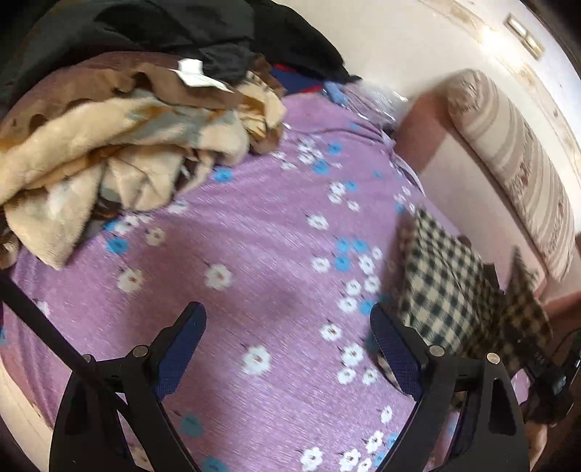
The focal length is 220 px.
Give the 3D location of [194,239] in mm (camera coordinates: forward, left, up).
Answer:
(201, 91, 3)

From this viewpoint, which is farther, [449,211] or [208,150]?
[449,211]

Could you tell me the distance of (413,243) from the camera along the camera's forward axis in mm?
265

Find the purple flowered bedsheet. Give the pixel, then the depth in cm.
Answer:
[254,254], 21.7 cm

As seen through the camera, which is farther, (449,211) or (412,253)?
(449,211)

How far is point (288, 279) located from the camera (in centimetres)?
21.7

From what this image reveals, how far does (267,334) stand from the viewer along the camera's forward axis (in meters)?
0.182

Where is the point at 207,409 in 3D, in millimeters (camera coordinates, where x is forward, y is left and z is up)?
(129, 64, -130)

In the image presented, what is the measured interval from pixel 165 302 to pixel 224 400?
9.5cm

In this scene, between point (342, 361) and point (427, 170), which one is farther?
point (427, 170)

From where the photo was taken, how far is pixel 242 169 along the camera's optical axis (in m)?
0.267

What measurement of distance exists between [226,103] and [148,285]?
0.588 feet

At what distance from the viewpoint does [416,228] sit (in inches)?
11.25

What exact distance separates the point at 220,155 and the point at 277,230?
0.104 meters

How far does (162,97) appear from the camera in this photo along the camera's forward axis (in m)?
0.113

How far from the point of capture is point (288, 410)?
5.93 inches

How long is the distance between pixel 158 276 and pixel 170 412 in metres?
0.117

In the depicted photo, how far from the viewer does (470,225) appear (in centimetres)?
44.2
